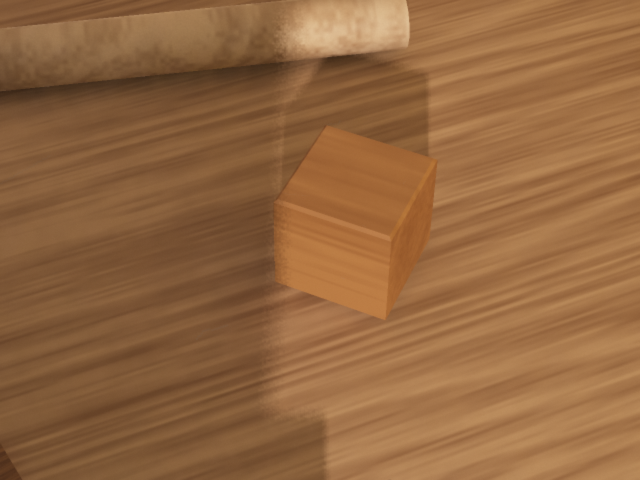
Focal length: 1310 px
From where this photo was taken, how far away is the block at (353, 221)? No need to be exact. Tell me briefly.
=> 43 centimetres.
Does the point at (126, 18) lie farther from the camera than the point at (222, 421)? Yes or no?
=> Yes
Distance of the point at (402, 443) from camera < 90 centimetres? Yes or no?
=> Yes
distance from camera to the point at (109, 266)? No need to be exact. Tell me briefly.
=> That's 47 centimetres.
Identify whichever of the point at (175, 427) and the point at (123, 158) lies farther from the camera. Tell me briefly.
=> I'd go with the point at (123, 158).
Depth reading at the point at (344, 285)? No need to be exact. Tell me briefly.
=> 45 centimetres, roughly.
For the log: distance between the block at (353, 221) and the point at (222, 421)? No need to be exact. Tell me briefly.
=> About 8 centimetres.
